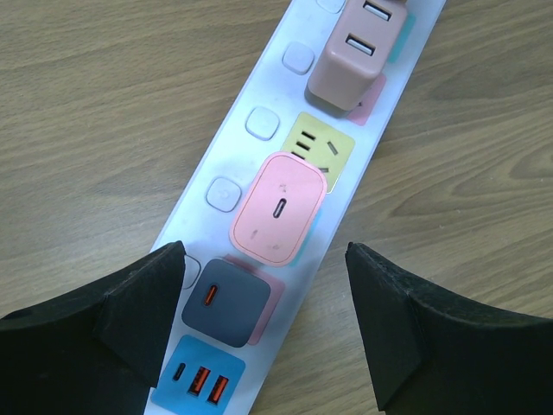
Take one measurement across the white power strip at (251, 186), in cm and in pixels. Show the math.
Actual size ~ 7.7 cm
Edge pixels: (200, 161), (337, 228)
Apparent size = sqrt((337 - 200)**2 + (228 - 161)**2) = 153 px
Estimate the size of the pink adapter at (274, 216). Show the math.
Actual size ~ 4.2 cm
Edge pixels: (254, 258), (303, 160)
Apparent size = sqrt((303 - 254)**2 + (258 - 160)**2) = 110 px
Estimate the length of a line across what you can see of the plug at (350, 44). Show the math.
Actual size ~ 2.5 cm
Edge pixels: (331, 35), (385, 62)
Apparent size = sqrt((385 - 331)**2 + (62 - 35)**2) = 60 px
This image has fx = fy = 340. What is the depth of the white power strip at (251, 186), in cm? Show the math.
Depth = focal length * actual size / apparent size = 340 * 7.7 / 153 = 17.1 cm
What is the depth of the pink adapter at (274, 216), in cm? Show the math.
Depth = focal length * actual size / apparent size = 340 * 4.2 / 110 = 13.0 cm
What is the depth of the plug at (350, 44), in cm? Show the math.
Depth = focal length * actual size / apparent size = 340 * 2.5 / 60 = 14.2 cm
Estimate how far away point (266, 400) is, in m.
0.188
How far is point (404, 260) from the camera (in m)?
0.208
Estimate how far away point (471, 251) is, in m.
0.215
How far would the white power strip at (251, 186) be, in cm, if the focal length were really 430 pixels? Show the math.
Depth = focal length * actual size / apparent size = 430 * 7.7 / 153 = 21.6 cm
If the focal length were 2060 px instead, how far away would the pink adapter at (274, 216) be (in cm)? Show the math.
Depth = focal length * actual size / apparent size = 2060 * 4.2 / 110 = 78.7 cm
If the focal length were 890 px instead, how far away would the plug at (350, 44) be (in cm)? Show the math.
Depth = focal length * actual size / apparent size = 890 * 2.5 / 60 = 37.1 cm
